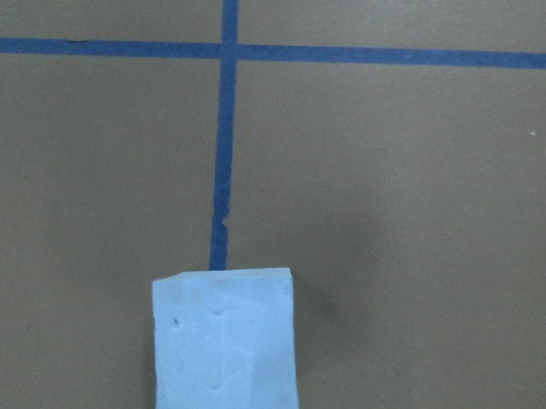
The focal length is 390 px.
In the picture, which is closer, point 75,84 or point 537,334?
point 537,334

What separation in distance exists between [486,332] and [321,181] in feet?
0.408

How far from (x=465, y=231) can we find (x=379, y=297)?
6.2cm

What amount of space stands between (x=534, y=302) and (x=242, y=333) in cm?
16.7

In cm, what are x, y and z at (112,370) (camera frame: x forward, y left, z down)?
(22.2, 9.1, 9.5)

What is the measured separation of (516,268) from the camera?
0.723 feet

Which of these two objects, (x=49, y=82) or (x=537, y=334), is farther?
(x=49, y=82)

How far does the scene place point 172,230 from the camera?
22.9 centimetres

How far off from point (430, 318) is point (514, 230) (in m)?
0.069

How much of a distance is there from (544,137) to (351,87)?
0.379 ft

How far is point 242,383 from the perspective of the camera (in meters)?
0.164

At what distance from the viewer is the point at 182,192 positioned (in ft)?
0.758

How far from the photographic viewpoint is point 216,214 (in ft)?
0.752

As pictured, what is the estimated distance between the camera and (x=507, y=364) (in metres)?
0.215

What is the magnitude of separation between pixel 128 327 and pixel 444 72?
237 millimetres

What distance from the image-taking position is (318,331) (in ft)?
0.721

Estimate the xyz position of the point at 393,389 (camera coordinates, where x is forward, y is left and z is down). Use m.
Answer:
(0.215, -0.066, 0.103)

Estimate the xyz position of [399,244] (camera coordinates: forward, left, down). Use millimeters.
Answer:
(224, -72, 24)

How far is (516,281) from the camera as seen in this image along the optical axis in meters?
0.220

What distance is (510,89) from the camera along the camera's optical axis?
231mm
